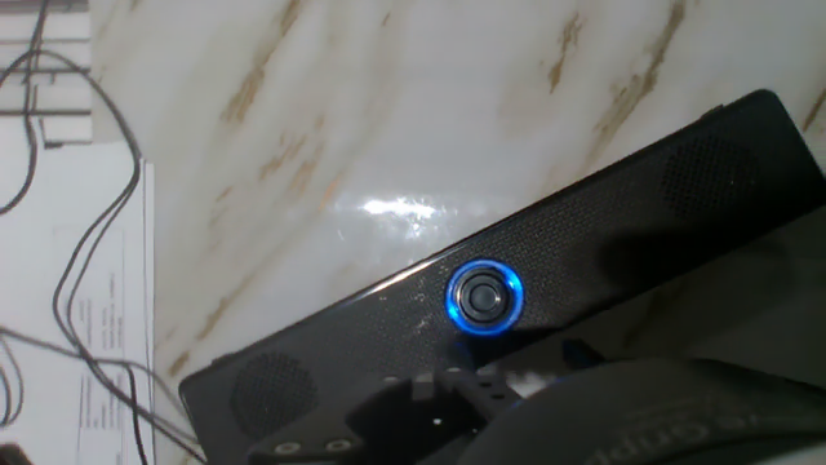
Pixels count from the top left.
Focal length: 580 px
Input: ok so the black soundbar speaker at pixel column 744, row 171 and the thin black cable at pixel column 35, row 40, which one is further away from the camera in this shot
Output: the thin black cable
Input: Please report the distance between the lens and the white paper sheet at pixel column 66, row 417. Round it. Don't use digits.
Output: thirty-six centimetres
